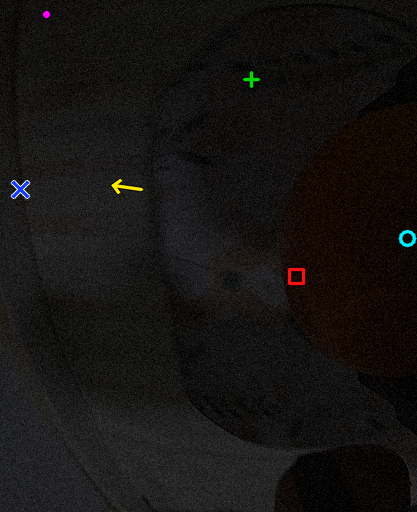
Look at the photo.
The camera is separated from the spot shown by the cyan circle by 6.3 cm.
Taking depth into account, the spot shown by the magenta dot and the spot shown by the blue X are 11.7 cm apart.
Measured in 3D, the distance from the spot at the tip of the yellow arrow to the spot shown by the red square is 14.1 cm.
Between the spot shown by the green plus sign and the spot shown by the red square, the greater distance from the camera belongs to the spot shown by the green plus sign.
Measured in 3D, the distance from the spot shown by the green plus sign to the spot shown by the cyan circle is 11.4 cm.
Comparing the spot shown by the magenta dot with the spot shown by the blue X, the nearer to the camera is the spot shown by the magenta dot.
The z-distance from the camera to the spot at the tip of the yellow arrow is 19.3 cm.
